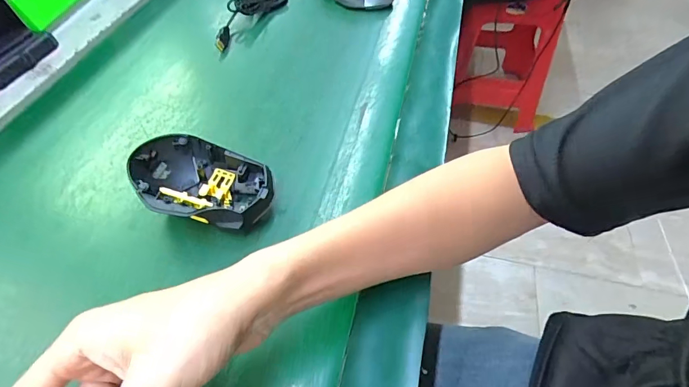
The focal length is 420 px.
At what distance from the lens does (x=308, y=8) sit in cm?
61.0

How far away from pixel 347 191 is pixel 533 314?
92.1 cm

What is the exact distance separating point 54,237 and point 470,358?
386 mm

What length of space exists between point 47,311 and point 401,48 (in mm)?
461

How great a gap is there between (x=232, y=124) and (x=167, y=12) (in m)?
0.43

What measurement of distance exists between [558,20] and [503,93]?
0.856 feet

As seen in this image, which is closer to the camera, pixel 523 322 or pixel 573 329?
pixel 573 329

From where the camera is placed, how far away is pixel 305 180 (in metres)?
0.40

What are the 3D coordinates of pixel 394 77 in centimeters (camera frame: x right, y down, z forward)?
(5.9, -13.7, 49.6)

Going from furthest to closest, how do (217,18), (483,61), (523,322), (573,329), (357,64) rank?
(483,61) → (523,322) → (217,18) → (357,64) → (573,329)

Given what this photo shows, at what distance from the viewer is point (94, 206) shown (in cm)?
37.6

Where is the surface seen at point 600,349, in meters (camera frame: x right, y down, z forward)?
(0.200, 0.122, 0.329)

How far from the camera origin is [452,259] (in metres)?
0.31

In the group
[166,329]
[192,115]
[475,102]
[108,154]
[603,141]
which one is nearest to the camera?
[166,329]

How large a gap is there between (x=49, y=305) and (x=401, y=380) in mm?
271

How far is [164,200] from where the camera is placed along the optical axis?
1.098 feet

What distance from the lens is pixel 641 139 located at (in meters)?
0.24

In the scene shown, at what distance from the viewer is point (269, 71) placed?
0.53m

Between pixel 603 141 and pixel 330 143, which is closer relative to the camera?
pixel 603 141

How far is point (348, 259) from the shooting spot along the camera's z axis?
25.7 cm

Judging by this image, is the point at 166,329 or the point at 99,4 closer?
the point at 166,329

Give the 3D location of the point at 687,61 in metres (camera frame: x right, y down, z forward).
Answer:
(0.190, -0.073, 0.234)

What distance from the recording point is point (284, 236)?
14.37 inches
